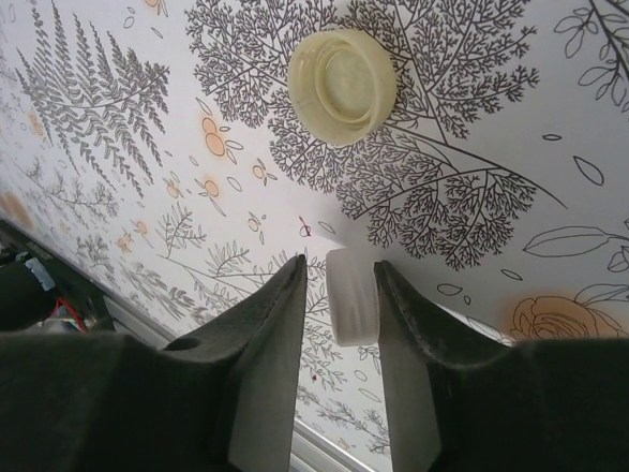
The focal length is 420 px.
Prompt: Ranking the objects by how close they appear to the image's bottom edge, closest first, does the yellow cap seen at (343, 86) rank above the white cap seen at (353, 300)?
Response: no

Prompt: Were the photo printed and hung upside down on a wall, which of the white cap seen at (353, 300) or the yellow cap seen at (343, 86) would be seen nearer the ceiling?
Response: the white cap

